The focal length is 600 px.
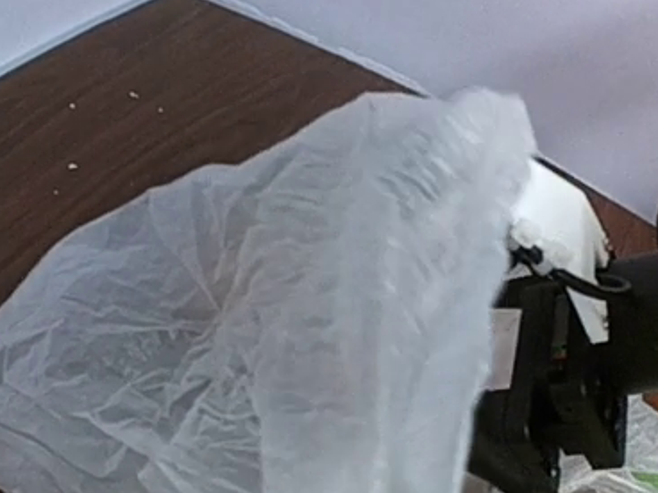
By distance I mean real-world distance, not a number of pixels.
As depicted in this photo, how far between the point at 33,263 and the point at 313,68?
369 millimetres

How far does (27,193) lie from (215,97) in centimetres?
20.7

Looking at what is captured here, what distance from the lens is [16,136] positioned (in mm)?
469

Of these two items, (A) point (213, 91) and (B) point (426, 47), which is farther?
(B) point (426, 47)

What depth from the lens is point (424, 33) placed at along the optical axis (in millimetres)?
653

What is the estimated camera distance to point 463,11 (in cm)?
61.5

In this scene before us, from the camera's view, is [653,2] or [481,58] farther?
[481,58]

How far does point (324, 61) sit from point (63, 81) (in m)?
0.278

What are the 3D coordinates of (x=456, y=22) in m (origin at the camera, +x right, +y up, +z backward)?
(0.139, 0.250, -0.627)

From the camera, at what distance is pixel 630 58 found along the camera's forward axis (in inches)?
21.63

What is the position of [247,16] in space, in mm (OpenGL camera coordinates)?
(-97, 276, -686)

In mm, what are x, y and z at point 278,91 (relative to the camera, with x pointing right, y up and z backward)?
(-51, 154, -585)

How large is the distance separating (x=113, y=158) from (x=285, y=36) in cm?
28.6

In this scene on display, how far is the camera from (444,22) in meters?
0.633

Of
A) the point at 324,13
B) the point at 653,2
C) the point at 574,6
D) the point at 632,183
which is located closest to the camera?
the point at 653,2

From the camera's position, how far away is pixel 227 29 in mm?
658

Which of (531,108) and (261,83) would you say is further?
(531,108)

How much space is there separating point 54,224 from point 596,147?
54.7 centimetres

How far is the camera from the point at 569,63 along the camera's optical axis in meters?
0.587

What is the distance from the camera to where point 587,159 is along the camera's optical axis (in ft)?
2.087

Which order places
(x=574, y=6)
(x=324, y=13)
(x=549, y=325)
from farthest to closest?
1. (x=324, y=13)
2. (x=574, y=6)
3. (x=549, y=325)

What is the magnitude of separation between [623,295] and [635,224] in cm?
43.6

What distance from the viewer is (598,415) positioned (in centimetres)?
19.6
